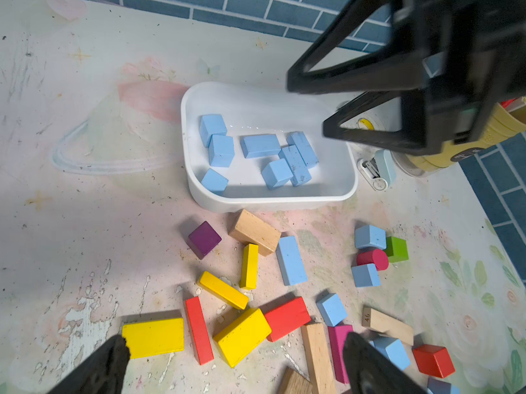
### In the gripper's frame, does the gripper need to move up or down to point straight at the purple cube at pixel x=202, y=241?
down

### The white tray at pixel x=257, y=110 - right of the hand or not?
yep

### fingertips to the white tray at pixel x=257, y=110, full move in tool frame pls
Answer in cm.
3.7cm to the right; 6.1cm up; 31.8cm forward

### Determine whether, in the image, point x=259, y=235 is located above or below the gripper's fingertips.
above

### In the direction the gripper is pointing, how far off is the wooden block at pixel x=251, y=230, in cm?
about 17.8cm

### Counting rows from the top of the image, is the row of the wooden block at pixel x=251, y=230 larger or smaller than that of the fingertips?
smaller

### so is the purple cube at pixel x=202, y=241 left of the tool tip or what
yep

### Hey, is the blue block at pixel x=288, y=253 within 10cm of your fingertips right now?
nope

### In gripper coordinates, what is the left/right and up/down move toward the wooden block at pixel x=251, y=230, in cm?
2.2cm to the right; 6.0cm down

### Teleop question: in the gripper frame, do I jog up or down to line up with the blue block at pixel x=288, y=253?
down

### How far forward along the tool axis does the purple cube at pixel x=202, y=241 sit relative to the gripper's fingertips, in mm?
about 154mm

